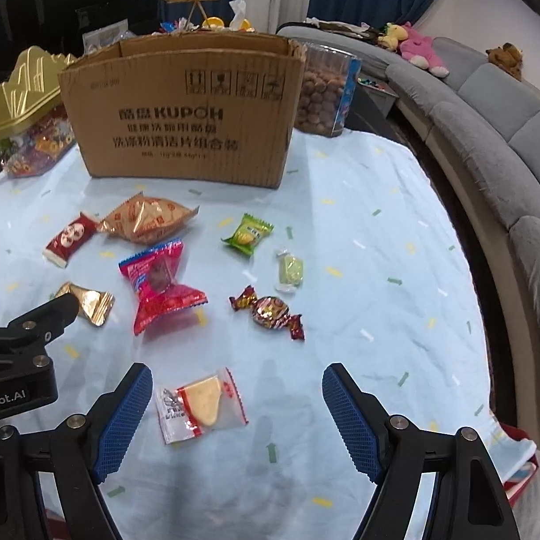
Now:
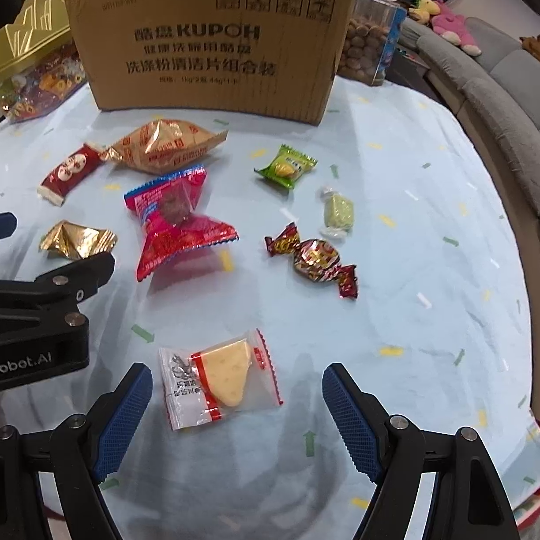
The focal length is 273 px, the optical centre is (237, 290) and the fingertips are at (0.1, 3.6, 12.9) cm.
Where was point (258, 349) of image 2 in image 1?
[227, 383]
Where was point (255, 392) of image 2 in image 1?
[226, 415]
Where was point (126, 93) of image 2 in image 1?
[114, 163]
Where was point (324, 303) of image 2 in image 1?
[277, 345]
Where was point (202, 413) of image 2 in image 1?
[187, 431]
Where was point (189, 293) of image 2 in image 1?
[174, 343]
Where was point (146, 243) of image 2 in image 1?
[140, 307]
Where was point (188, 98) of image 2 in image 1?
[166, 170]
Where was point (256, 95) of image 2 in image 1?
[223, 167]
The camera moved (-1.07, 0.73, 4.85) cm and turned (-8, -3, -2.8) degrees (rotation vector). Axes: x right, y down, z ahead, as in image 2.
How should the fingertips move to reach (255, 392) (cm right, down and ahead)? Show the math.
Match in image 1: (226, 415)
Lens distortion: too large to triangulate
Depth ~ 13.1 cm
Right of the camera ~ 0.9 cm
Down from the camera ~ 5.2 cm
From the fingertips = (right, down, depth) - fingertips = (0.9, 5.2, 13.1) - (0.1, 3.6, 12.9) = (0.8, 1.6, 0.2) cm
If I closed now, would that point be between the fingertips? maybe
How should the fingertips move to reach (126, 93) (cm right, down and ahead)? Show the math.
Match in image 1: (114, 163)
Lens distortion: too large to triangulate
Depth ~ 19.8 cm
Right of the camera ~ -10.8 cm
Down from the camera ~ -19.3 cm
From the fingertips = (right, down, depth) - fingertips = (-10.8, -19.3, 19.8) - (0.1, 3.6, 12.9) = (-10.9, -22.9, 6.9) cm
If I closed now, would that point be between the fingertips? no
